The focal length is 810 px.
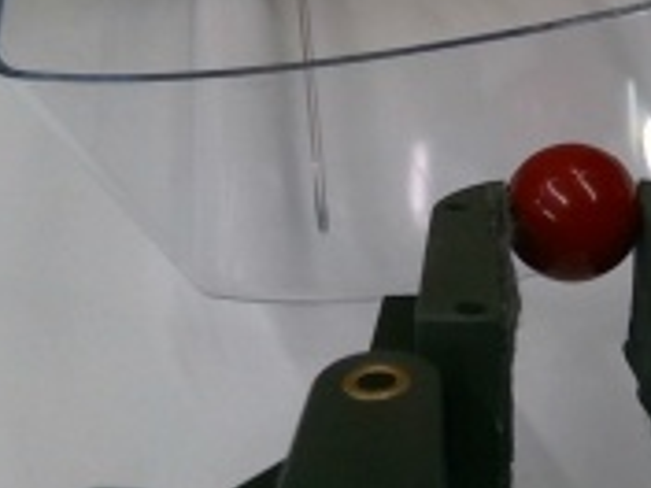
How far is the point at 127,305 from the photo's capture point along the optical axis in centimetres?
17.8

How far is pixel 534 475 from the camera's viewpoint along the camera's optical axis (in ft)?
0.449

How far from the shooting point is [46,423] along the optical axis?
168mm

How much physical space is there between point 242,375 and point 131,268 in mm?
38

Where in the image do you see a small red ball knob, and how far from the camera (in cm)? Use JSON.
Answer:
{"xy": [571, 208], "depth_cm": 9.1}

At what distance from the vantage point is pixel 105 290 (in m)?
0.181

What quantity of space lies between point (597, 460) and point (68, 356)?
105mm

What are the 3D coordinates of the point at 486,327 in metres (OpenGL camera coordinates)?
(0.014, -0.007, -0.071)

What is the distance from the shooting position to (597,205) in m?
0.090

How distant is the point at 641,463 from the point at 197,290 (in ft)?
0.310

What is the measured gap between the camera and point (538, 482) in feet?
0.447

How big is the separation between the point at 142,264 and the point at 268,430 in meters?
0.049

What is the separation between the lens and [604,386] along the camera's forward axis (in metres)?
0.141

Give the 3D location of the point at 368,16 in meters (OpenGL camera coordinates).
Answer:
(0.011, 0.059, -0.207)

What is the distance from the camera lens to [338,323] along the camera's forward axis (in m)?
0.164

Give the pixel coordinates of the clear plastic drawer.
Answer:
[497, 27]
